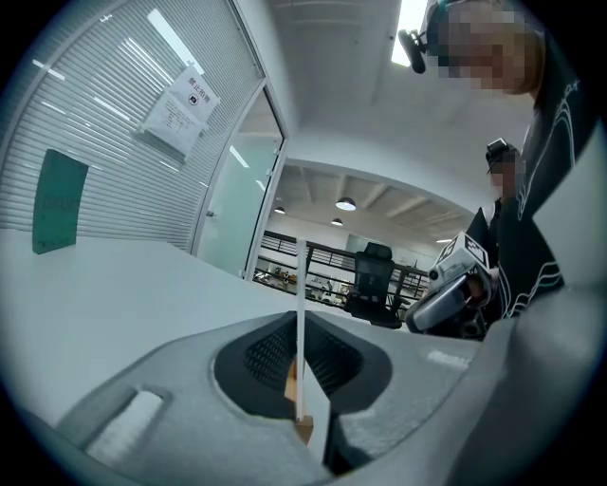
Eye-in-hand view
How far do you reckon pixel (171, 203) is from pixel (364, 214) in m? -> About 4.87 m
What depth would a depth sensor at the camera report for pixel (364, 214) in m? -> About 4.54 m
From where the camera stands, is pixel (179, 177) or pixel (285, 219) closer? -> Pixel (179, 177)
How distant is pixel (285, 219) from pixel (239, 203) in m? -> About 2.93 m
